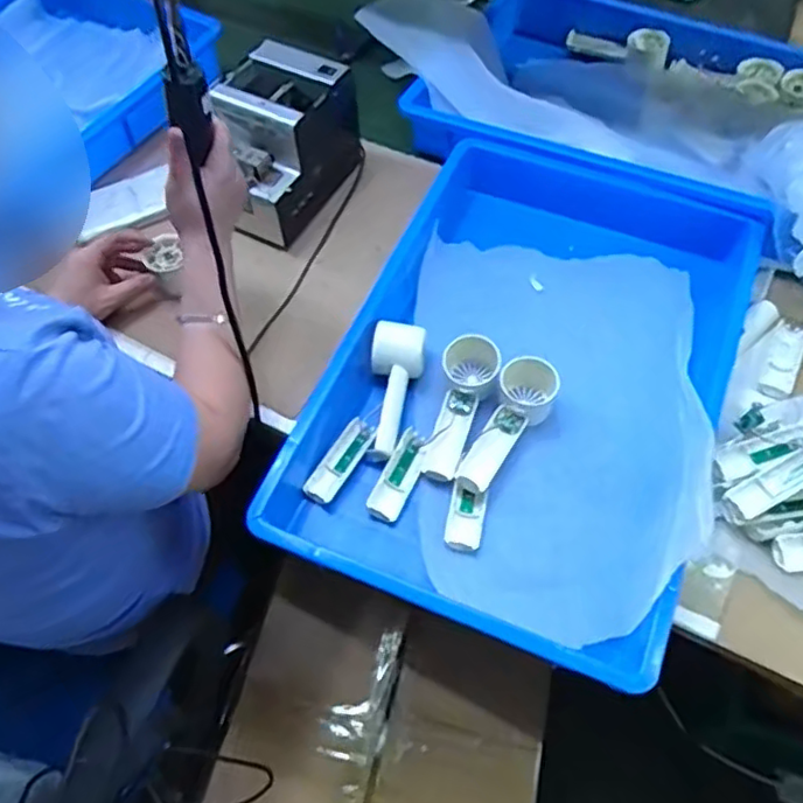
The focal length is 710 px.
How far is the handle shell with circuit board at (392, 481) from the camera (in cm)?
72.0
